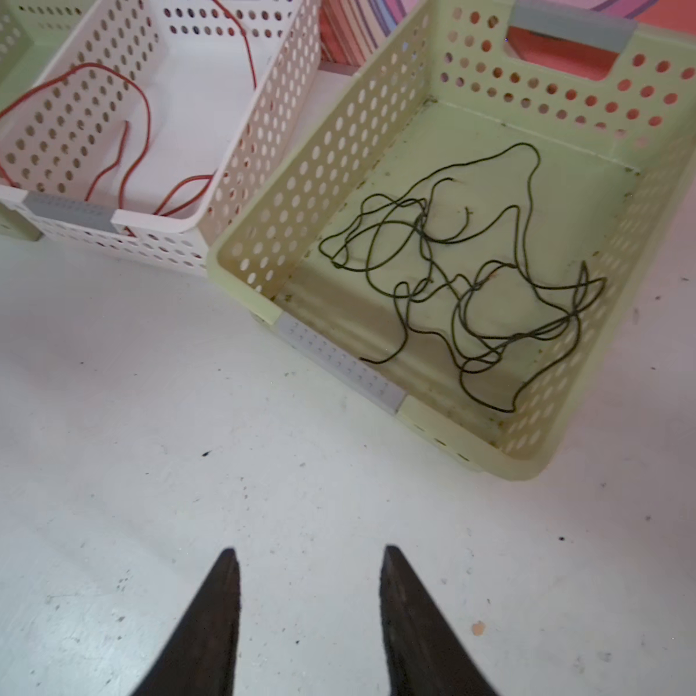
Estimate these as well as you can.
### If the image centre were the origin and the x-axis pointed left, would the white basket at [223, 126]'s x value be negative or positive?
positive

### If the right side of the image is trimmed away right up to the gripper, is the wall-side handle at [566, 22] removed?
yes

### When the gripper slides sideways to push the wall-side handle at [566, 22], which side of the gripper leads, right or left, from the camera's view?
right

